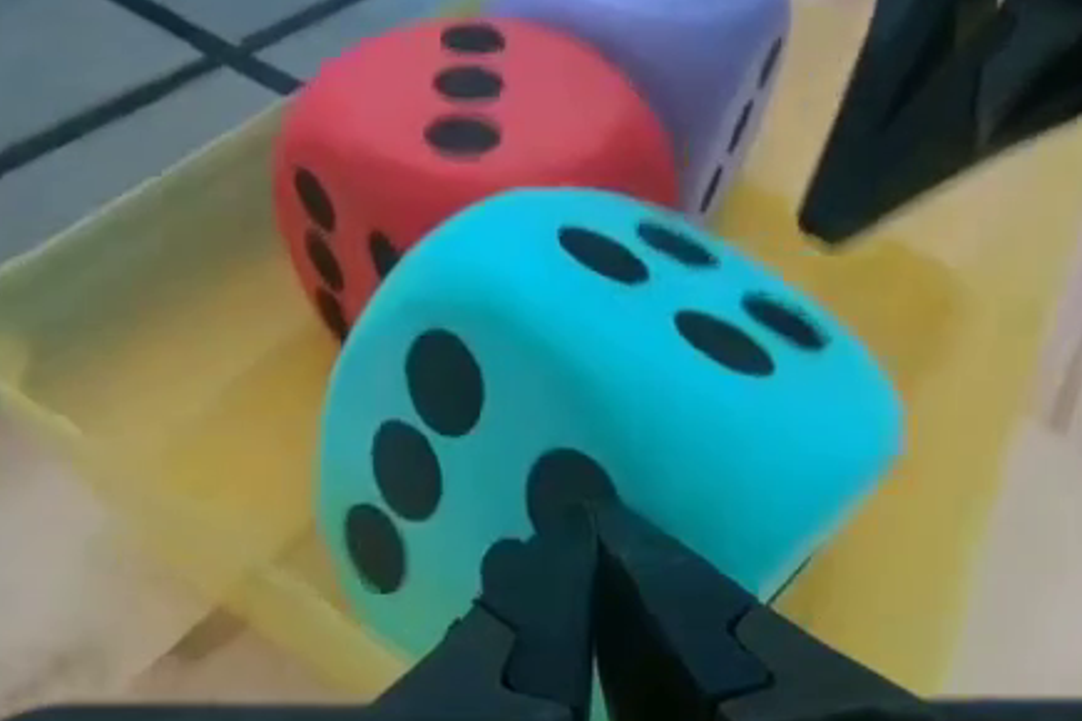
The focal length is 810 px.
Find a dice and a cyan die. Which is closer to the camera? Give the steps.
Dice: at (473, 108), depth ≈ 18.1 cm
Cyan die: at (588, 361), depth ≈ 11.0 cm
Compare the depths: 11.0 < 18.1
Closer: cyan die
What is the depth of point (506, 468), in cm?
12.1
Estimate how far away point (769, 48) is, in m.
0.24
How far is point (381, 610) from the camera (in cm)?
15.6
